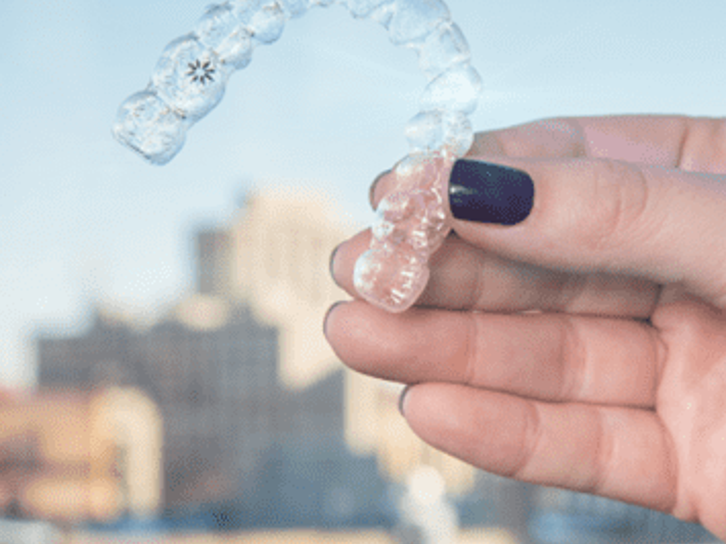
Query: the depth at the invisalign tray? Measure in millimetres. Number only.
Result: 262
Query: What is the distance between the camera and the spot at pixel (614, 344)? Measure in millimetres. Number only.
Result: 293
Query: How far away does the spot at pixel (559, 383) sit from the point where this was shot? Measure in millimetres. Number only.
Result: 289
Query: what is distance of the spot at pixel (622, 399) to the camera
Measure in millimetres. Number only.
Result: 293
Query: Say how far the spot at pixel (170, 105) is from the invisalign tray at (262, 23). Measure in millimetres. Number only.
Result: 21
